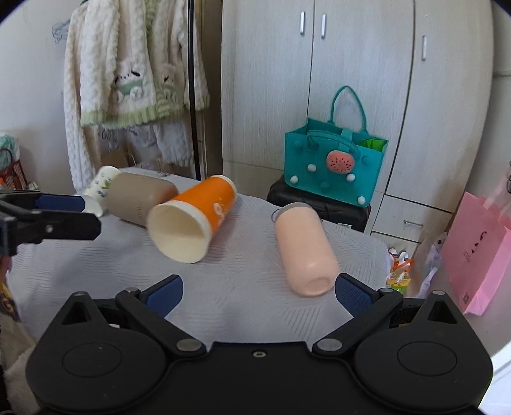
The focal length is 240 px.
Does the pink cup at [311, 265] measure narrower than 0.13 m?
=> yes
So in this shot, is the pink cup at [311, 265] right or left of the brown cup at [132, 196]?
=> right
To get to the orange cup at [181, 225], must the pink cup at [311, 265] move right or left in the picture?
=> left
